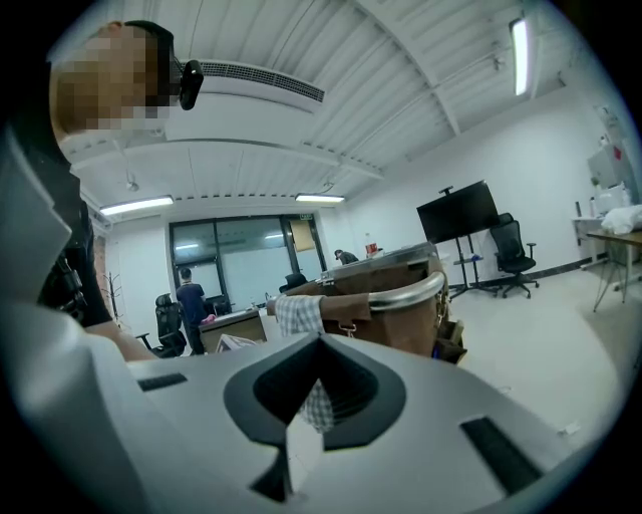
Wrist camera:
Query: Is it the case that the cloth at (295, 314) lies farther from the camera than the point at (327, 315)? (Y/N)
Result: Y.
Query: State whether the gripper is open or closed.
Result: Unclear; its tips appear close together
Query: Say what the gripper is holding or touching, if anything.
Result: The gripper does not appear to be holding anything clearly identifiable, though a checkered cloth is visible through the gap in it.
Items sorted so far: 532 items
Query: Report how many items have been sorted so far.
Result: So far, 532 items have been sorted.
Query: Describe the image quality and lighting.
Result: Brightly lit fisheye view with dark corners, slightly soft
